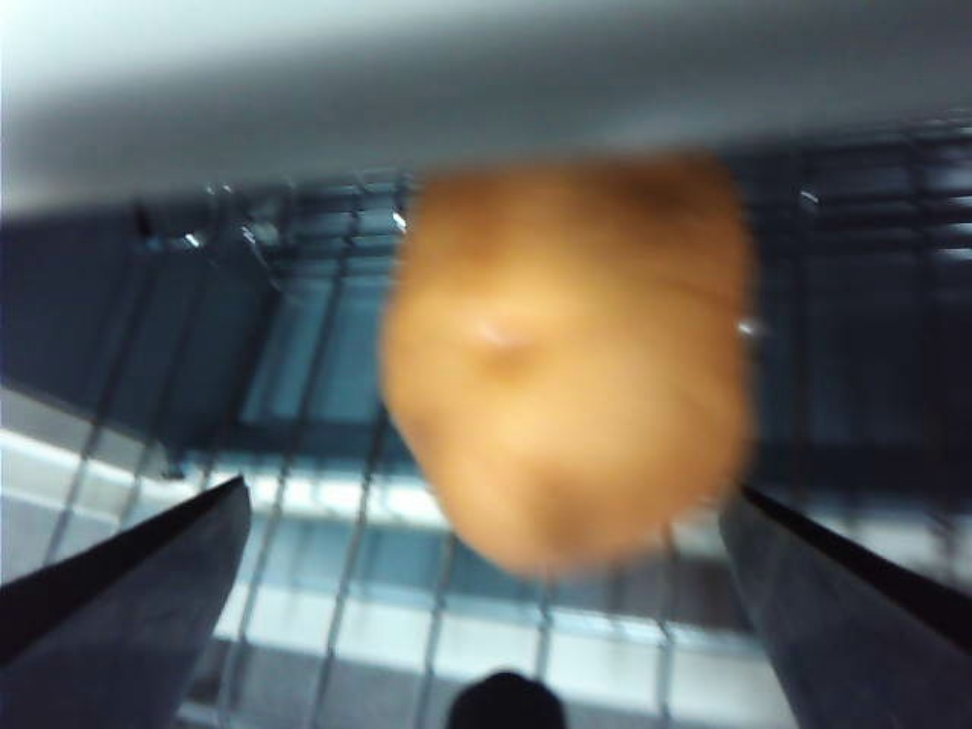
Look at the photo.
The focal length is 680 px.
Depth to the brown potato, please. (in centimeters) Somewhere near 9.4 cm.
